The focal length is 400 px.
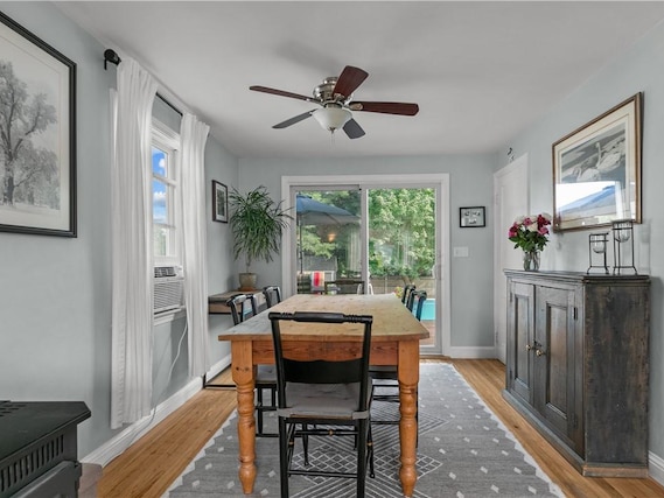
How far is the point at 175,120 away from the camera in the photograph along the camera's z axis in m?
3.22

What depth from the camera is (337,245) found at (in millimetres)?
4942

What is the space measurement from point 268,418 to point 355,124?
7.31 ft

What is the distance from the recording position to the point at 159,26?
210 centimetres

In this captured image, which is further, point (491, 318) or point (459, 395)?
point (491, 318)

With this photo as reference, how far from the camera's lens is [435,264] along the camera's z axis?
4.80m

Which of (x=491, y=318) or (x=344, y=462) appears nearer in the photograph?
(x=344, y=462)

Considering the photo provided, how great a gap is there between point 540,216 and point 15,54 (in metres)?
3.27

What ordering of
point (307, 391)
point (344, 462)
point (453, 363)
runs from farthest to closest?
point (453, 363), point (344, 462), point (307, 391)

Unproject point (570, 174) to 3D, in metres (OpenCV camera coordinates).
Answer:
(1.78, -0.56, 2.91)

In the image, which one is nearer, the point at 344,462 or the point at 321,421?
the point at 321,421

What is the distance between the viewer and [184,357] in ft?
11.0

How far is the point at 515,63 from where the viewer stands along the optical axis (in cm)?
245

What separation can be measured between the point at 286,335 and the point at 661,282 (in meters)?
1.96

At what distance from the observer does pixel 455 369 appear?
4.15 m

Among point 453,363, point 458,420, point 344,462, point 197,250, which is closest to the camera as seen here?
point 344,462

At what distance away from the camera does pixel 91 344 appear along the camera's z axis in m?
2.19

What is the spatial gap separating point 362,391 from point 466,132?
2.99 m

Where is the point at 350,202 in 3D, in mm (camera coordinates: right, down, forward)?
(236, -578, 4909)

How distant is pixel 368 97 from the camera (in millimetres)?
2975

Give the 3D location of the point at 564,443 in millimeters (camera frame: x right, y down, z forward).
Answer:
(1376, 1154, 2305)

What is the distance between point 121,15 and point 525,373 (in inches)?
132

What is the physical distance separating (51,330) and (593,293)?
2757 mm
